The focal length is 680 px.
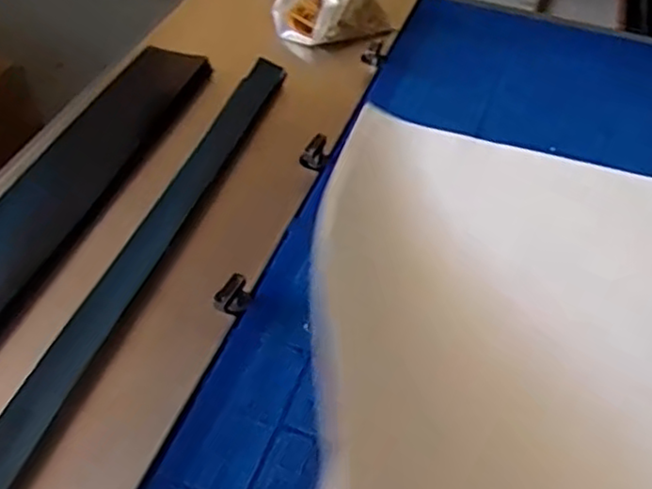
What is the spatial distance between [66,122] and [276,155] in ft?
1.109

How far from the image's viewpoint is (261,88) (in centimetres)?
110.2

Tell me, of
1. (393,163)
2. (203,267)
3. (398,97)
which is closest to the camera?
(203,267)

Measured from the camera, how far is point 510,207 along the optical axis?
3.163ft

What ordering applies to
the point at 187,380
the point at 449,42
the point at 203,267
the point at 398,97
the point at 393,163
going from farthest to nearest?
the point at 449,42
the point at 398,97
the point at 393,163
the point at 203,267
the point at 187,380

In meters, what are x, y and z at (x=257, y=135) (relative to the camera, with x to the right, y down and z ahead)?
(-0.110, -0.173, 1.079)

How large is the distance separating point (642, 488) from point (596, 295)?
233 mm

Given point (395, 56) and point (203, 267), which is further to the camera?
point (395, 56)

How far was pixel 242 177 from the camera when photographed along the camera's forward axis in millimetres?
1015

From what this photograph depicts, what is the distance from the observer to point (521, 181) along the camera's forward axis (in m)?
1.013

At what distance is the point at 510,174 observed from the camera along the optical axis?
1.022 m

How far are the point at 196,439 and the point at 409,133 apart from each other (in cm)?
57.4

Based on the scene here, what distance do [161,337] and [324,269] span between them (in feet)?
0.728

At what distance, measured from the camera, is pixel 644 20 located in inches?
96.87

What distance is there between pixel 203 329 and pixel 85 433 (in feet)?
0.585

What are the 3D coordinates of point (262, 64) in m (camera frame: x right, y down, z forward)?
(-0.104, -0.298, 1.117)

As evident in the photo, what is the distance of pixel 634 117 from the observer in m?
1.146

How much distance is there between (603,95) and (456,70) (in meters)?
0.258

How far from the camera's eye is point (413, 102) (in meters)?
1.143

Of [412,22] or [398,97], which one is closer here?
[398,97]

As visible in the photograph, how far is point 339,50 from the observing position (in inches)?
48.87

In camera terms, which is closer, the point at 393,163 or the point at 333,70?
the point at 393,163

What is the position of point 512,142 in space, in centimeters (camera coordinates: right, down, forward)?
(30.2, -16.6, 109.7)
